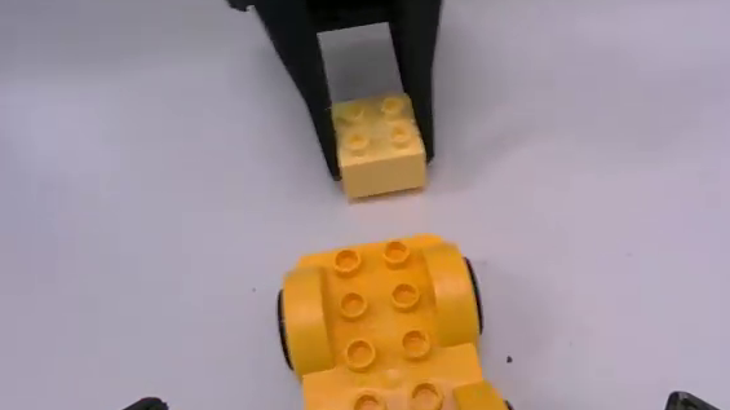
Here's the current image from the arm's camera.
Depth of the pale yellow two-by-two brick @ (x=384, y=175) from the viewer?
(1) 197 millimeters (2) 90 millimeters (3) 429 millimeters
1
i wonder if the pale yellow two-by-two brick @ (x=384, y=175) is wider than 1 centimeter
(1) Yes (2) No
1
